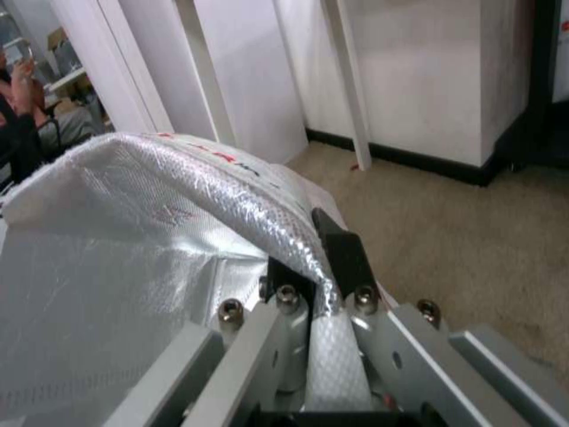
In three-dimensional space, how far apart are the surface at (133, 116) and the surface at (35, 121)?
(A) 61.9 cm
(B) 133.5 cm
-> (B) 133.5 cm
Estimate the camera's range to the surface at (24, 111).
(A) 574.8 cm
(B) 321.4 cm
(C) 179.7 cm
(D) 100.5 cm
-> (C) 179.7 cm
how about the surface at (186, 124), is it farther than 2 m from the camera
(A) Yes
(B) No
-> (B) No
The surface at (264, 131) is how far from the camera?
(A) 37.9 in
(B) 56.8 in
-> (B) 56.8 in
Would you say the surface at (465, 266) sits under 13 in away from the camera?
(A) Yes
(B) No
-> (B) No
